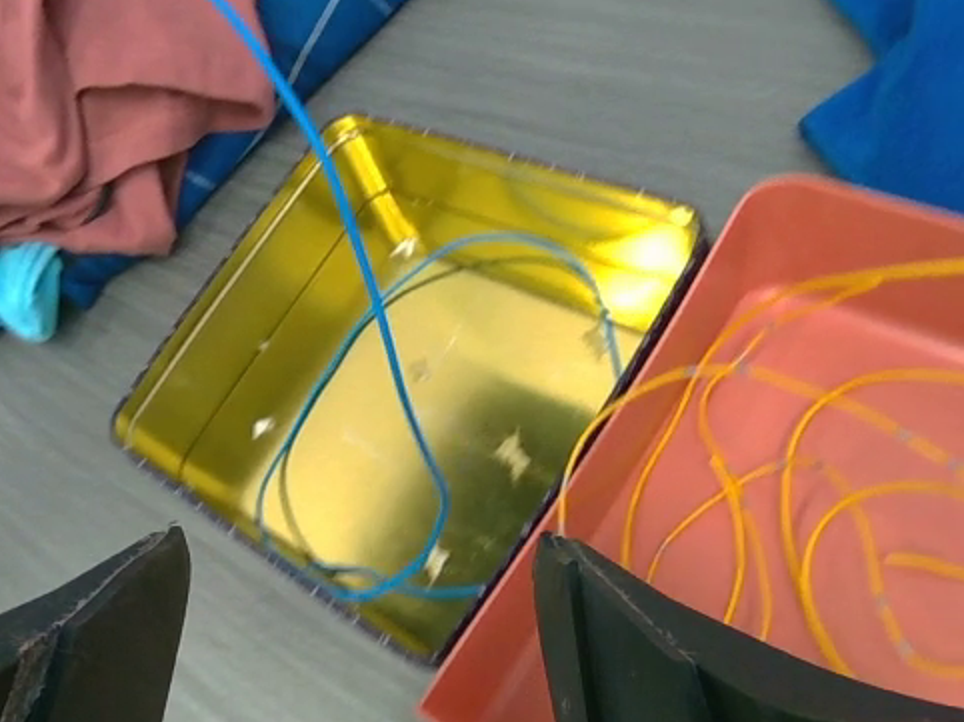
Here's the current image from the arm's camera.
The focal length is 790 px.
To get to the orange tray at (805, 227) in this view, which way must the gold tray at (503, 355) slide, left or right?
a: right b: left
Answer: a: right
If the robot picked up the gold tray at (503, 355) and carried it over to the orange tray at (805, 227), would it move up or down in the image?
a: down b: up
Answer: b: up
